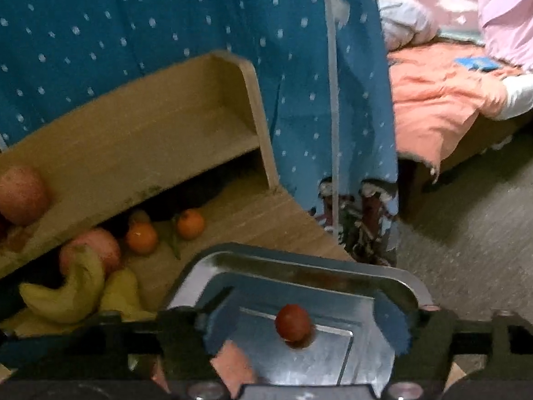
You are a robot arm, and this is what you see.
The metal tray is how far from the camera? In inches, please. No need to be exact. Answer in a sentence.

That's 9 inches.

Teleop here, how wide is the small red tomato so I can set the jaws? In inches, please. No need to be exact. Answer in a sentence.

My estimate is 1 inch.

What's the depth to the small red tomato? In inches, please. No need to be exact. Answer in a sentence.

It's 9 inches away.

